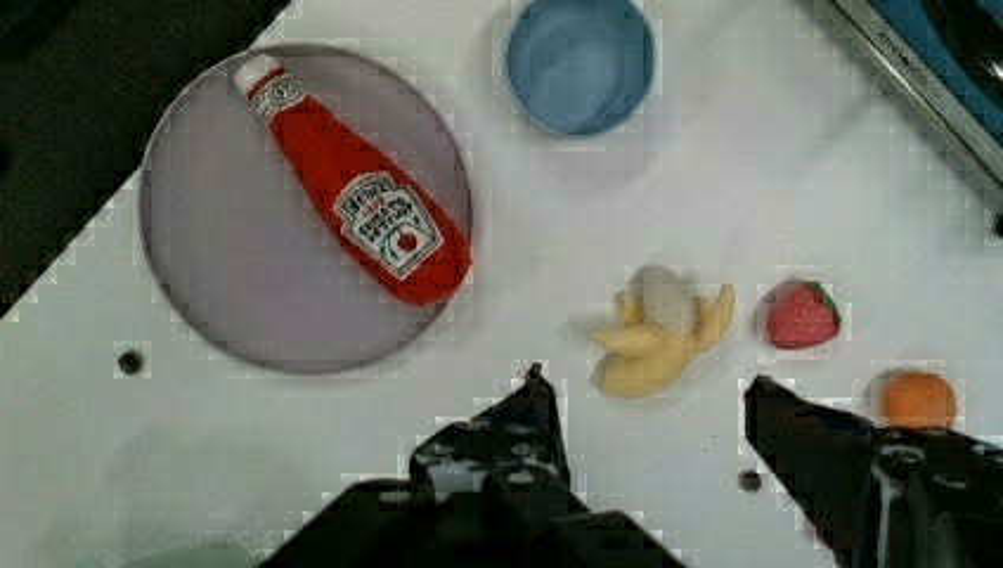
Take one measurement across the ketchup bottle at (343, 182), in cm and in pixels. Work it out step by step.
True span ≈ 6.2 cm
Endpoints: (317, 207), (380, 150)
Apparent span = √((380 - 317)² + (207 - 150)²) = 85 px
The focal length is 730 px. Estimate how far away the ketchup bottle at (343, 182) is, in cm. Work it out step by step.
Depth = focal length × true span / apparent span = 730 × 6.2 / 85 = 53.2 cm
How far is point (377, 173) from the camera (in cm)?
52.4
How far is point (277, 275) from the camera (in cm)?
57.1
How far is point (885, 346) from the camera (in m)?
0.59
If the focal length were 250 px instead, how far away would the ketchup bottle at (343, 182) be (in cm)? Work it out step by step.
Depth = focal length × true span / apparent span = 250 × 6.2 / 85 = 18.2 cm
